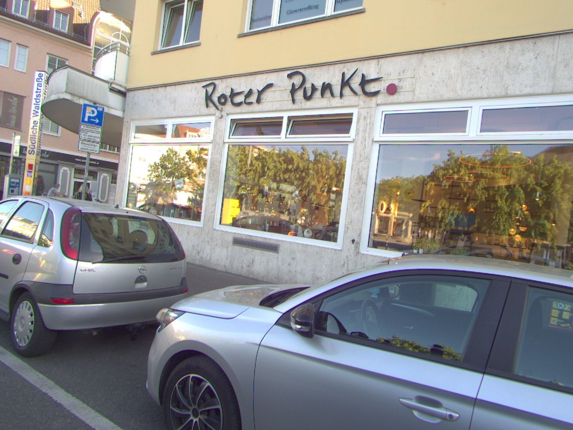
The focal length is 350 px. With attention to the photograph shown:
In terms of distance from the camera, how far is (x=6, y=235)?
378 centimetres

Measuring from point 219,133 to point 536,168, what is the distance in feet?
34.1

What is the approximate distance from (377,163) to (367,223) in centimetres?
104

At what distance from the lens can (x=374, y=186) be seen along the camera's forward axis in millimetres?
6339

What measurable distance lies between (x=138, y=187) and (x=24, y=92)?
19322 millimetres

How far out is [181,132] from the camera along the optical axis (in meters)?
11.8

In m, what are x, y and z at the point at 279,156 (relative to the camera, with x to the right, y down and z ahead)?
(-0.30, -2.48, 15.54)

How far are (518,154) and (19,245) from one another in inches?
280

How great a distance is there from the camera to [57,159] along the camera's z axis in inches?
957

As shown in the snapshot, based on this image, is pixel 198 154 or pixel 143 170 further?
pixel 198 154

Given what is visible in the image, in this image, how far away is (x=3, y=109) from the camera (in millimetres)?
22662

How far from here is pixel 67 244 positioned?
323 centimetres

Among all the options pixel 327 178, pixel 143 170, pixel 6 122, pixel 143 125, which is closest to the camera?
pixel 143 125

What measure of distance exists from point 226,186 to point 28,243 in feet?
16.6

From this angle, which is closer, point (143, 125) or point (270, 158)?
point (143, 125)

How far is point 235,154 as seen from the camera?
861 cm

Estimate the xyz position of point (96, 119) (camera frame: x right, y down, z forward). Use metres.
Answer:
(-4.06, -1.96, 7.74)

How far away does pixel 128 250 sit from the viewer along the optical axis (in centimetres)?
360

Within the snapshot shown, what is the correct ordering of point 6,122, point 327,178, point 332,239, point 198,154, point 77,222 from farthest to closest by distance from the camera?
point 6,122 → point 198,154 → point 327,178 → point 332,239 → point 77,222

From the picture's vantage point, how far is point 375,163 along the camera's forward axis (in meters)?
6.36

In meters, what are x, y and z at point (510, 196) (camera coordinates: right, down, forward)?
(9.18, -0.73, 14.23)

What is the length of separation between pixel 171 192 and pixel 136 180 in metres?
1.45

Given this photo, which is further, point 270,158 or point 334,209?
point 334,209
